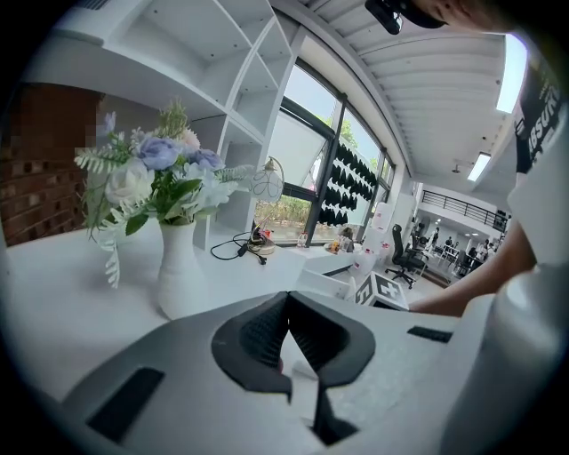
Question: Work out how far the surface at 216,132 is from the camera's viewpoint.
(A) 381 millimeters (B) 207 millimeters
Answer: A

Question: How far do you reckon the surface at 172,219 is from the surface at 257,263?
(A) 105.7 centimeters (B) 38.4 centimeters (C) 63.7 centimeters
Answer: B

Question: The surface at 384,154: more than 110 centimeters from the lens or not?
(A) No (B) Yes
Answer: B

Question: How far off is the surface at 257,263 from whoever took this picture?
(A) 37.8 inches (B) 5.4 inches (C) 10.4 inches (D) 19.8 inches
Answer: D

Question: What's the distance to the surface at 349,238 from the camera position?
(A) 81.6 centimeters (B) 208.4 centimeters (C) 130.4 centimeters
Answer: B

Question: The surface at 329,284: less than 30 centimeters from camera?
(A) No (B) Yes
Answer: A

